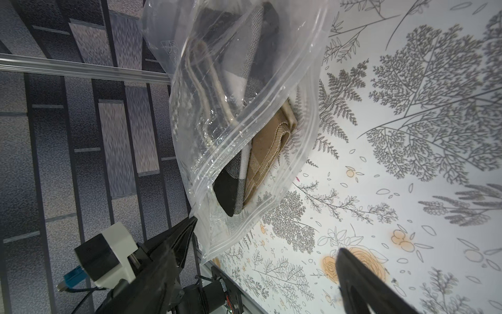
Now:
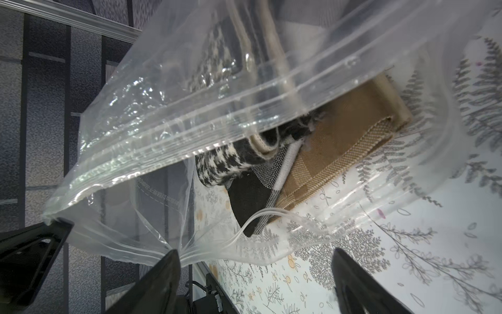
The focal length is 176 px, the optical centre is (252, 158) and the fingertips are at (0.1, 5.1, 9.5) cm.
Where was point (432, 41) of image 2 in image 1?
[302, 78]
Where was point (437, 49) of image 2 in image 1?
[303, 81]
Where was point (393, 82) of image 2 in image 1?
[289, 100]
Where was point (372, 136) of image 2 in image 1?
[279, 134]
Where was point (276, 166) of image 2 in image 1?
[237, 162]
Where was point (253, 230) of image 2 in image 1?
[233, 211]
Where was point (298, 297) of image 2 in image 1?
[270, 252]
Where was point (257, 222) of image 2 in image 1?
[234, 204]
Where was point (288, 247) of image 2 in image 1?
[259, 219]
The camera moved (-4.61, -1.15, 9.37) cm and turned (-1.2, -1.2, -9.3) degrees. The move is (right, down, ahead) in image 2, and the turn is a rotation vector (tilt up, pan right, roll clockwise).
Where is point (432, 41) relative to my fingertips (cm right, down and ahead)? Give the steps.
Same point in image 1: (302, 78)
Lens distortion: small
Corrected for the turn = (302, 78) rotated by (1.2, 1.2, 9.3) degrees = (319, 83)
Parallax in x = 319 - 432 = -113 px
Pixels from centre = 319 - 252 = 67 px
Depth = (focal length * move right - pixels from centre * move ahead) / parallax = (176 * (-4.61) - 67 * 9.37) / (-113) = (-811.36 - 627.79) / (-113) = -1439.15 / (-113) = 12.7 cm
Right of the camera ~ 13.0 cm
Down from the camera ~ -7.9 cm
From the fingertips = (right, down, depth) - fingertips = (13.0, -7.9, 12.7) - (0.1, 5.1, 9.5) = (12.9, -13.0, 3.2) cm
Is that point where the fingertips would close? no
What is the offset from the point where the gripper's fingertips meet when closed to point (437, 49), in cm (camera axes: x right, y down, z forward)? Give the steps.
Same point in image 1: (303, 81)
Lens distortion: small
Corrected for the turn = (303, 81) rotated by (1.2, 1.2, 9.3) degrees = (320, 86)
Parallax in x = 320 - 437 = -117 px
Pixels from centre = 320 - 252 = 68 px
Depth = (focal length * move right - pixels from centre * move ahead) / parallax = (176 * (-4.61) - 68 * 9.37) / (-117) = (-811.36 - 637.16) / (-117) = -1448.52 / (-117) = 12.4 cm
Right of the camera ~ 13.1 cm
Down from the camera ~ -7.2 cm
From the fingertips = (right, down, depth) - fingertips = (13.1, -7.2, 12.4) - (0.1, 5.1, 9.5) = (13.0, -12.3, 2.9) cm
Is that point where the fingertips would close? no
